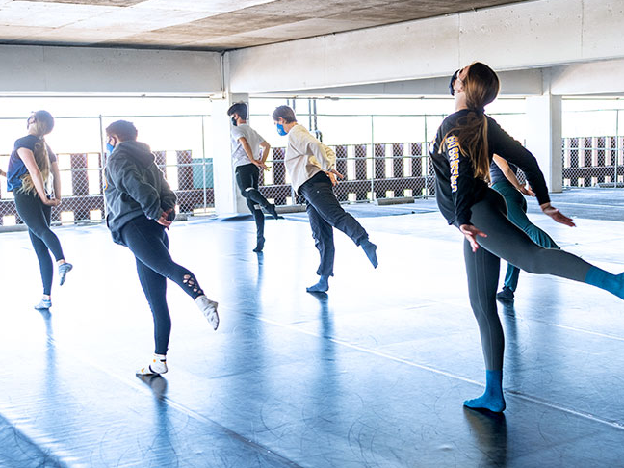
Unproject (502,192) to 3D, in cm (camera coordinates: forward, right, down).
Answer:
(620, 135, -30)

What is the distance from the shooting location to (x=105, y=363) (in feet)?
16.3

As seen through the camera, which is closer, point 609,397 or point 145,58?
point 609,397

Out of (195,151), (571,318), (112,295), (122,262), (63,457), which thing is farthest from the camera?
(195,151)

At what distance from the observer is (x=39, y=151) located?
638 cm

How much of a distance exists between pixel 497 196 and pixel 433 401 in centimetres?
105

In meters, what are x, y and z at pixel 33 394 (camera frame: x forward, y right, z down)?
(4.35, -1.42, 0.81)

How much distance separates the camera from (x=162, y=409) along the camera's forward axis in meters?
4.08

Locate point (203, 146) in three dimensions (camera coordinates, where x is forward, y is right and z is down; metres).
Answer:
(15.73, -1.98, -1.59)

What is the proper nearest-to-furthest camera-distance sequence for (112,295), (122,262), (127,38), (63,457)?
(63,457) < (112,295) < (122,262) < (127,38)

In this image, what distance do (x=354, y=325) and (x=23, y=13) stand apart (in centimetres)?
641

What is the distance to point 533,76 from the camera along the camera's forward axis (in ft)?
63.3

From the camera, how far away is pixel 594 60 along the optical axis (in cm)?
995

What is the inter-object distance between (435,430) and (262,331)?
7.12 ft

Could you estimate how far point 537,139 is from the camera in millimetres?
19571

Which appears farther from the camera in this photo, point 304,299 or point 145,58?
point 145,58

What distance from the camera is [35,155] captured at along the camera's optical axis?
6.33 metres

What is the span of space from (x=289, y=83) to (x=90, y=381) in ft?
33.1

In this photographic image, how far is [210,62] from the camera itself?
15.1 metres

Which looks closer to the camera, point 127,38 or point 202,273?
point 202,273

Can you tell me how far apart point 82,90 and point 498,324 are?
1127cm

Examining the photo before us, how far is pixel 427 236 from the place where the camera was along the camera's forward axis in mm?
11295

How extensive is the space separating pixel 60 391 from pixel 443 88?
15.9 metres
